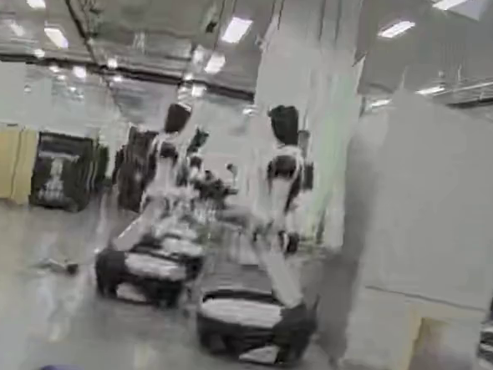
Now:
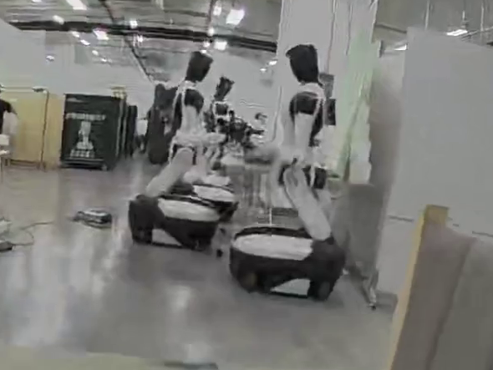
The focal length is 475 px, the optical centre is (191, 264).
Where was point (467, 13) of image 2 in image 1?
[444, 73]
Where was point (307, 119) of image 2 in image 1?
[285, 183]
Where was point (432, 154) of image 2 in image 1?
[409, 222]
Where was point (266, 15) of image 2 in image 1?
[245, 64]
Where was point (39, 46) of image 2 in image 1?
[17, 79]
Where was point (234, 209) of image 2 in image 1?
[202, 264]
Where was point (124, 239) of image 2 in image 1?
[88, 289]
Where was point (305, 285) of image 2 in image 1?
[273, 353]
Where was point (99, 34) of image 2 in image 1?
[78, 72]
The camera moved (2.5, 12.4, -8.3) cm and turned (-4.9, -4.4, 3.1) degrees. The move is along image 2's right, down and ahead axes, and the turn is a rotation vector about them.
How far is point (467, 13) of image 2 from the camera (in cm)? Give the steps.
In image 1: (444, 73)
Lens distortion: too large to triangulate
Estimated depth ≈ 563.6 cm
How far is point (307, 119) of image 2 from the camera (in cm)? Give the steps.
In image 1: (285, 183)
Lens distortion: too large to triangulate
Estimated depth ≈ 260.3 cm
